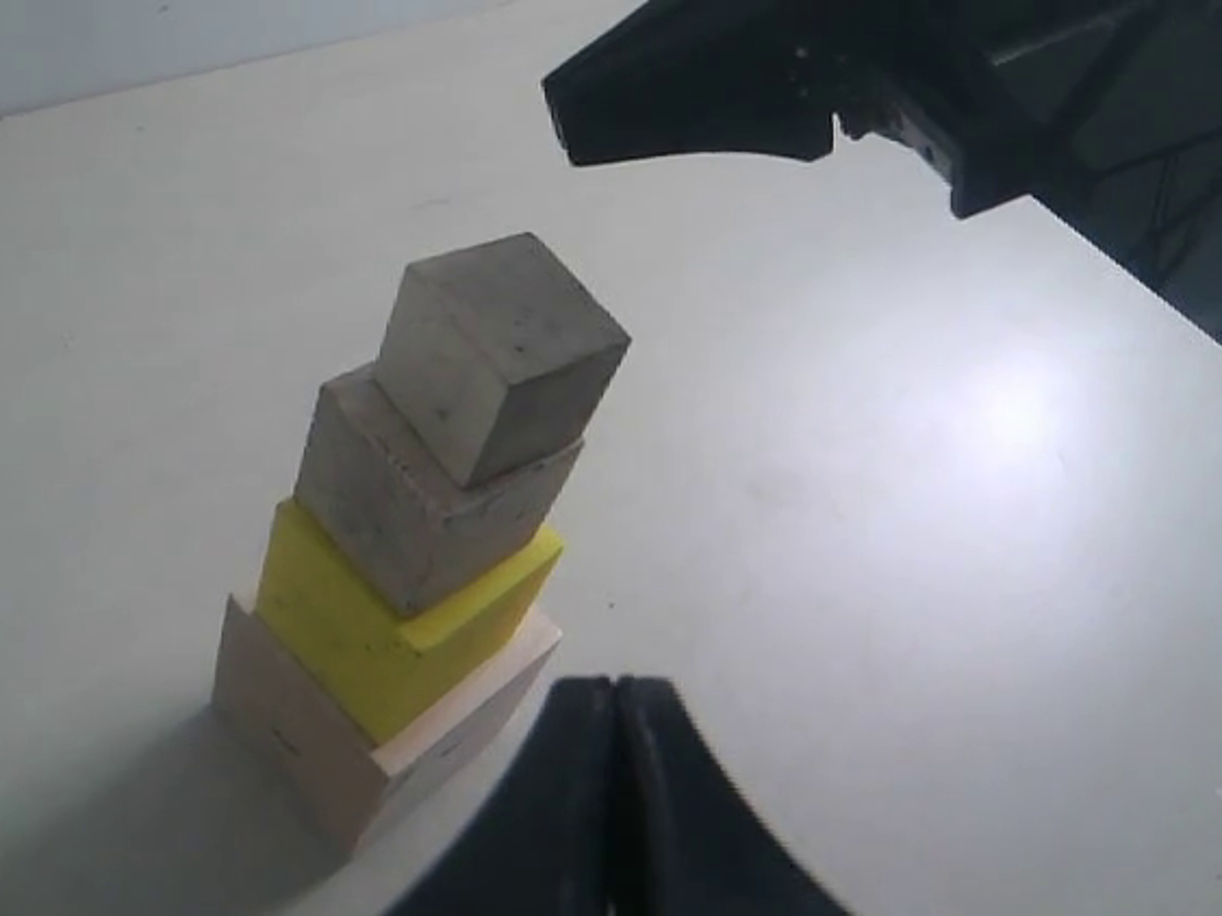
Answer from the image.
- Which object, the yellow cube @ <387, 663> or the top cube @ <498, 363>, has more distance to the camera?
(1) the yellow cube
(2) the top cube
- 1
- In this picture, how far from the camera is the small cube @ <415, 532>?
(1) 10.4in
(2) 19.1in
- 1
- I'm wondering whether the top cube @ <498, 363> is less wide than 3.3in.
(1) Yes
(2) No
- 1
